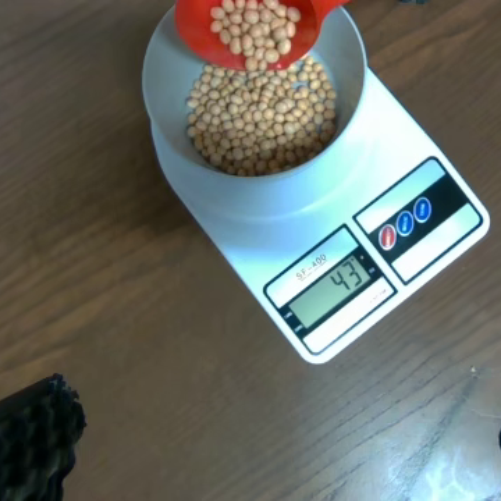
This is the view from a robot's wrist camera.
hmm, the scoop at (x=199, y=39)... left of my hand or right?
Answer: Left
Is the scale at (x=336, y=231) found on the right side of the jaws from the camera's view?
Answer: Yes
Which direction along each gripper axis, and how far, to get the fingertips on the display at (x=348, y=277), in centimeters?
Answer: 3.4 centimeters right, then 6.9 centimeters down, then 17.9 centimeters forward
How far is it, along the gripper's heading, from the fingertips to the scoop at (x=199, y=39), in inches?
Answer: 6.5 inches
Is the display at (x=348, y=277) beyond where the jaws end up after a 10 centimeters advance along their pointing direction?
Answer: Yes
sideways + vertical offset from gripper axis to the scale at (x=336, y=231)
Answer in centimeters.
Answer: 2.7 centimeters right, then 4.3 centimeters down
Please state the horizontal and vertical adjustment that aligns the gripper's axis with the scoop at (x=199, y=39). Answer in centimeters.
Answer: 4.5 centimeters left, then 6.8 centimeters up
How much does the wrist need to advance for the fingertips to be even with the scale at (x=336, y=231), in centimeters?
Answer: 19.3 centimeters
